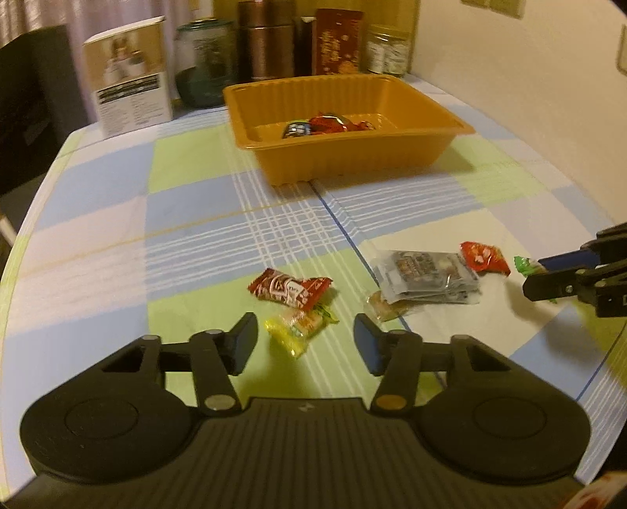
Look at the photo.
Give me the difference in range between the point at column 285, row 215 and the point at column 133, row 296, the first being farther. 2.7 in
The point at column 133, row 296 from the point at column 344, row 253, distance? 7.0 in
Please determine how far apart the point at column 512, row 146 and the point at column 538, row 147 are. 3.0 in
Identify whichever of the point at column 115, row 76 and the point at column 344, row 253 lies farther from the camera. the point at column 115, row 76
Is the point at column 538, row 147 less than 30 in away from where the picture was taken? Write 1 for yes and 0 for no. 1
